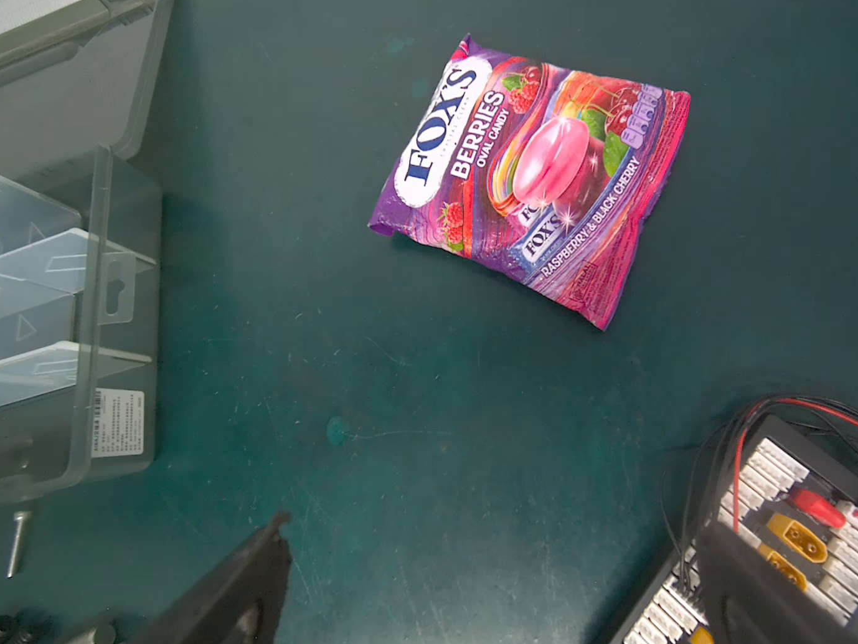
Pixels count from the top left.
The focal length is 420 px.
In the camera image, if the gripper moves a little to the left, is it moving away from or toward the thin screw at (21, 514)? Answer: Toward
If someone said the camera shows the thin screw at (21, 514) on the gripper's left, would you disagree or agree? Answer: Agree
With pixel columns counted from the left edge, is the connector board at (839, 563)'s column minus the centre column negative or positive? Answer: Positive
